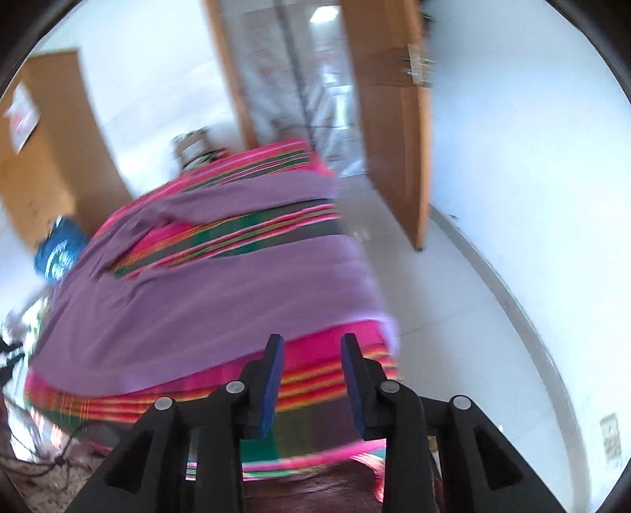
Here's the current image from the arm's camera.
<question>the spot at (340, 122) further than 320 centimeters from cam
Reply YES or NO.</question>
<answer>NO.</answer>
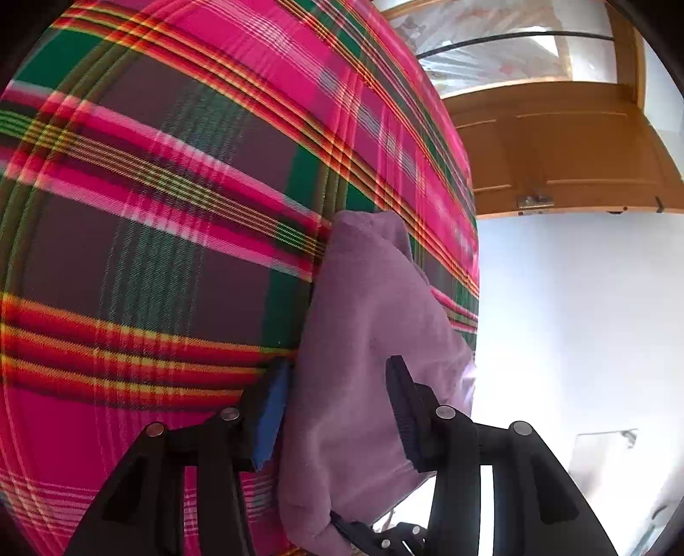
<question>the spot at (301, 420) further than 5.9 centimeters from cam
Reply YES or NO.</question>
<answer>YES.</answer>
